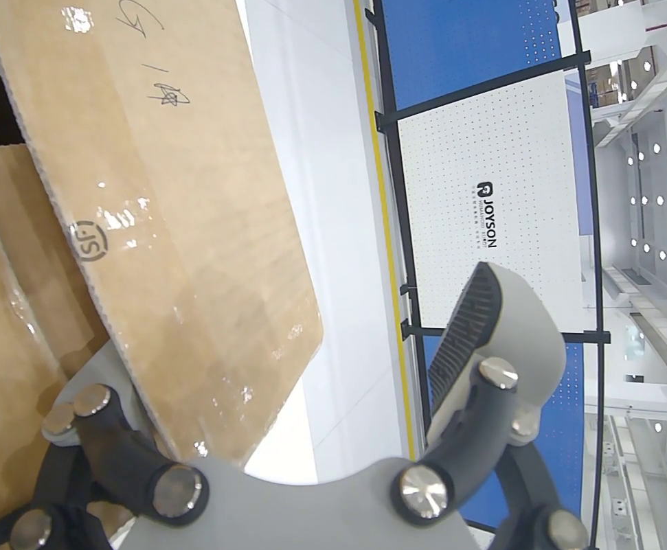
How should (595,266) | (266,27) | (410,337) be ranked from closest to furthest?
1. (266,27)
2. (595,266)
3. (410,337)

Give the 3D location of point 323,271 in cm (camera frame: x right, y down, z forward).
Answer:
(-6.0, 0.3, 165.2)

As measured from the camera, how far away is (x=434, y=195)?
7.291ft

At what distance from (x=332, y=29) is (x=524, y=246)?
1.694m

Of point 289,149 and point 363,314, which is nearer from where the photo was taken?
point 289,149

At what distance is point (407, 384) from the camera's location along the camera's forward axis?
2488 millimetres

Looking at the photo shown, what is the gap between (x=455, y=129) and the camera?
205.7 centimetres

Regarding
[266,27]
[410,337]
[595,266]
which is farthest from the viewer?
[410,337]

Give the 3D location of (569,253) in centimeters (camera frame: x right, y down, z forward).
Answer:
(130.5, -10.7, 188.4)

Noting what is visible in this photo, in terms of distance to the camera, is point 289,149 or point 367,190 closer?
point 289,149

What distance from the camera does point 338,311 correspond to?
1.760m

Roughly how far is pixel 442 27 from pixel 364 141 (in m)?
0.842

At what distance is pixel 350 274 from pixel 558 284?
119.1 cm

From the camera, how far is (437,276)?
2.313 metres

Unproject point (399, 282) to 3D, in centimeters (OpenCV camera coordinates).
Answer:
(45.2, 8.1, 243.0)

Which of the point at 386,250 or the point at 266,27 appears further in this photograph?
the point at 386,250

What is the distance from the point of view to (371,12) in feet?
6.917

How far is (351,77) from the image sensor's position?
1952mm

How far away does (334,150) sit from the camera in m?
1.775

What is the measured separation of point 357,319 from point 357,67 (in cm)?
157.6

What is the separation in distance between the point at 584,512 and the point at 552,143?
2.115 meters

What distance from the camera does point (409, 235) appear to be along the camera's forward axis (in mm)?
2376

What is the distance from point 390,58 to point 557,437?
255.9cm
